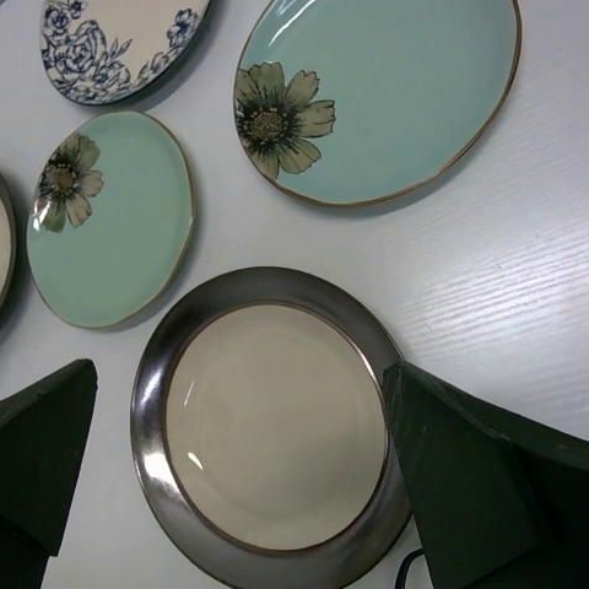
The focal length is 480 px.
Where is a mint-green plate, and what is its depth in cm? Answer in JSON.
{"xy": [365, 95], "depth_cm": 34.6}
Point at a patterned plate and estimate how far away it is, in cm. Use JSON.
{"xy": [106, 48], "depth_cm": 47.3}
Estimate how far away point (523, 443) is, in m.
0.082
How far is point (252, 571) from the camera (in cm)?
32.8
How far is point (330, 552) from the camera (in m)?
0.307
